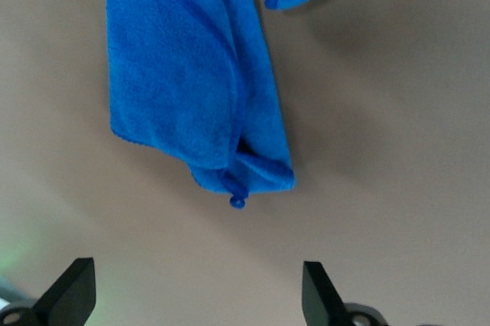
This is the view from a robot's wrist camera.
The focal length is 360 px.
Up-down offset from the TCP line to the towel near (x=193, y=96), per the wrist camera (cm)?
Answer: up 7.9
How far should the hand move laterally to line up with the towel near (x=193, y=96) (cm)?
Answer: left 0.7
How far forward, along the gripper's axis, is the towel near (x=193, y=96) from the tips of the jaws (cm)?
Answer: 4.8
